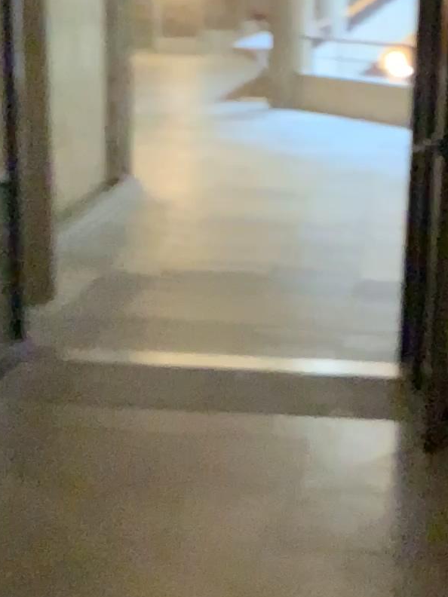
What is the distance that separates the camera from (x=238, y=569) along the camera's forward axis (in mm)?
3258

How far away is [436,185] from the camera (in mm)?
4141

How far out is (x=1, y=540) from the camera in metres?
3.44

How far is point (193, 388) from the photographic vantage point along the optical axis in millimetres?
4638
